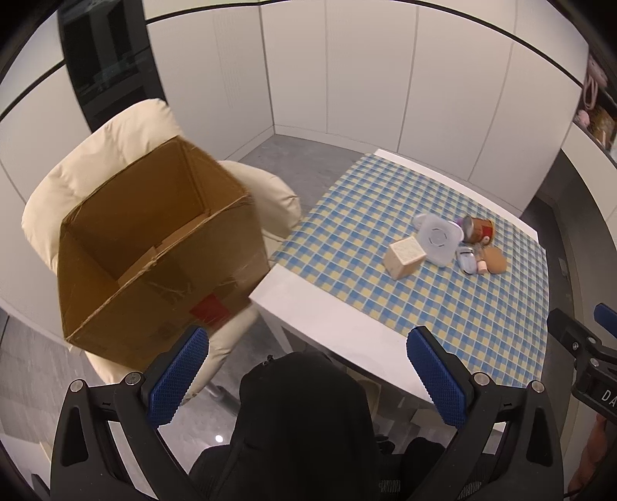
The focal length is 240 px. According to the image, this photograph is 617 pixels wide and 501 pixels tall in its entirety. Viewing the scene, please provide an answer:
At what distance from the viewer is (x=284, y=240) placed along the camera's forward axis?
479 mm

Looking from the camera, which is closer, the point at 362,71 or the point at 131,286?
the point at 131,286

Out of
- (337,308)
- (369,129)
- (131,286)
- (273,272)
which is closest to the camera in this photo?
(131,286)

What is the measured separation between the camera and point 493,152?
862 millimetres

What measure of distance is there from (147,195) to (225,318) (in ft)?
0.95

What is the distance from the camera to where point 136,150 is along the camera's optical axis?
43.3cm

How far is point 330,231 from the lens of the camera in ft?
1.42

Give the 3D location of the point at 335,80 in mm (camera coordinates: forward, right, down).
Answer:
(1038, 158, -1001)

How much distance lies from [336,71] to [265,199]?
1099 millimetres

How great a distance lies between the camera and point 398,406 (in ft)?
2.04

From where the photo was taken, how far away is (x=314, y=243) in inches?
16.37

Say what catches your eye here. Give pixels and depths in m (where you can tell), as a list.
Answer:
- table [327, 311]: 0.347 m
- cream armchair [95, 162]
- open cardboard box [153, 246]: 0.459 m

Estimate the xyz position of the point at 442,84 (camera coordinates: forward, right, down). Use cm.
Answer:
(76.4, 65.5, -84.8)

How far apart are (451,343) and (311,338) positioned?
0.727ft

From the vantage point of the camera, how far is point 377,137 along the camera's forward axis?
1215 millimetres

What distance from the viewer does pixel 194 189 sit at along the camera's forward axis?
0.46 metres

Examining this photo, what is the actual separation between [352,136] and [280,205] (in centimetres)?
113.7

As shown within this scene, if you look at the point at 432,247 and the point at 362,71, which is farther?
the point at 362,71
